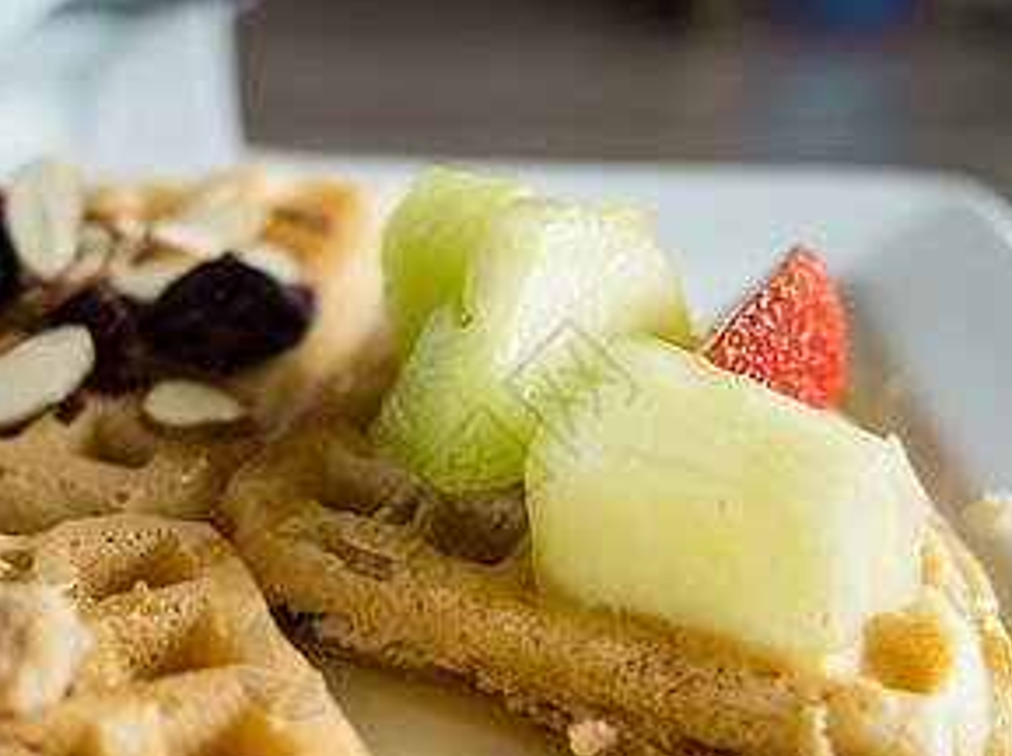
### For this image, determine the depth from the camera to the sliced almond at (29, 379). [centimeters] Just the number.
26.5

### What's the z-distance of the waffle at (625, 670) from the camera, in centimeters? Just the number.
23.7

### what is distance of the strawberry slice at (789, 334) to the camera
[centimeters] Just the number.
25.0

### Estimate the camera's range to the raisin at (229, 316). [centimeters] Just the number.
26.9

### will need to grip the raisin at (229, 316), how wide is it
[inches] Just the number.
0.5

